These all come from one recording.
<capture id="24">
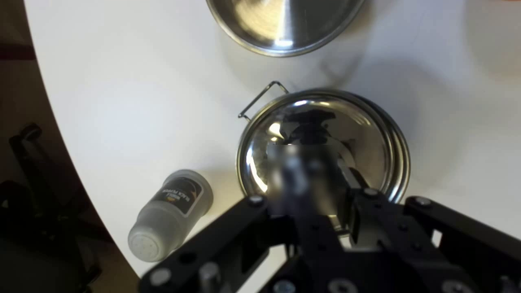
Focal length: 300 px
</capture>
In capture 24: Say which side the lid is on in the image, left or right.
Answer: right
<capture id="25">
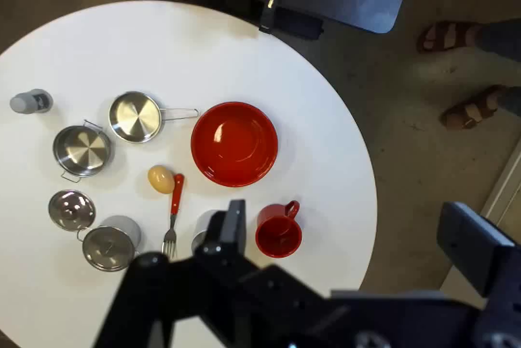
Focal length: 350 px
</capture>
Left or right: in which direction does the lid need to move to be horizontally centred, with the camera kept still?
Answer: right
